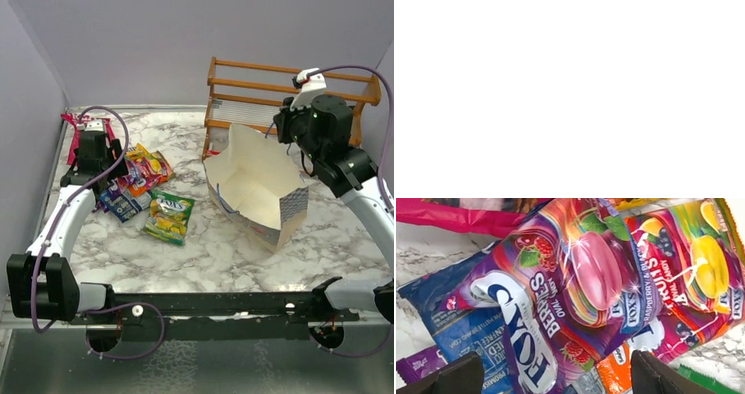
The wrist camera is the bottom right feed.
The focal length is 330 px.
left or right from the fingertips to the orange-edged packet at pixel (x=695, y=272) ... right
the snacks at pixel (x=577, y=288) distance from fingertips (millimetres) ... 73
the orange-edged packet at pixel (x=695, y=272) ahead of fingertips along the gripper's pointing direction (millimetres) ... 121
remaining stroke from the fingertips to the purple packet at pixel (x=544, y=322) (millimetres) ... 52
